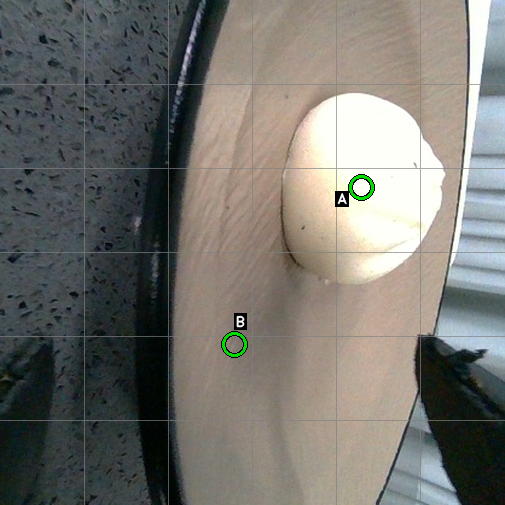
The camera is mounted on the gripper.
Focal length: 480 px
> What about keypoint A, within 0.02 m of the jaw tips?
Nope.
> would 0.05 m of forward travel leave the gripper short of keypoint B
Nope.
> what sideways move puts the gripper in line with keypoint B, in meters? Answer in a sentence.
Measured left/right from the fingertips, keypoint B sits 0.005 m to the right.
